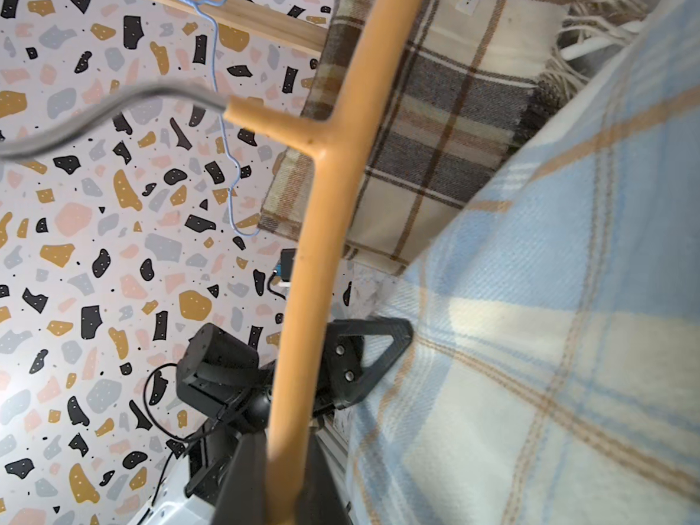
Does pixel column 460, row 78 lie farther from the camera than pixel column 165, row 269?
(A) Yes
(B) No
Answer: (B) No
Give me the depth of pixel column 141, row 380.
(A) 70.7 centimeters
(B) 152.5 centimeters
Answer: (A) 70.7 centimeters
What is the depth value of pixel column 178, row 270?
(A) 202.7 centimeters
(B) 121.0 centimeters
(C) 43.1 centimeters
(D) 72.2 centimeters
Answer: (D) 72.2 centimeters
